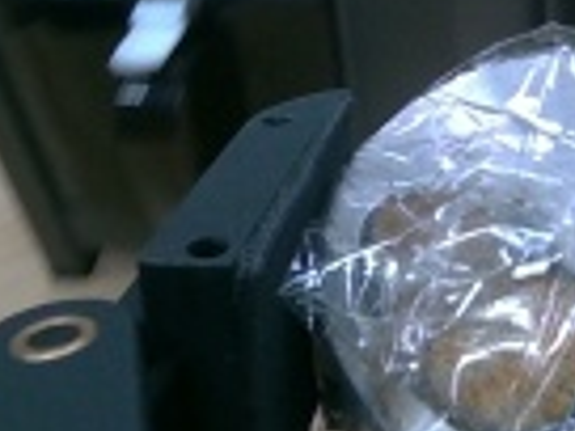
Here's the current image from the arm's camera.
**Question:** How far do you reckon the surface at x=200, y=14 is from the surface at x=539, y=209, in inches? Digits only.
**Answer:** 6.6

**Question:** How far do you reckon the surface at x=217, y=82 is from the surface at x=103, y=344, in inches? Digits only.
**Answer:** 6.9

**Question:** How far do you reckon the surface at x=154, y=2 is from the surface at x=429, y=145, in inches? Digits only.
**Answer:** 6.2

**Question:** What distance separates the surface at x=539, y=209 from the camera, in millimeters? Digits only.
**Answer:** 78

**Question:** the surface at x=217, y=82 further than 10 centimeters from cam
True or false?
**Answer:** True

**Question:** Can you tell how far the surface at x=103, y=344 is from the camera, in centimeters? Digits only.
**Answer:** 7.3

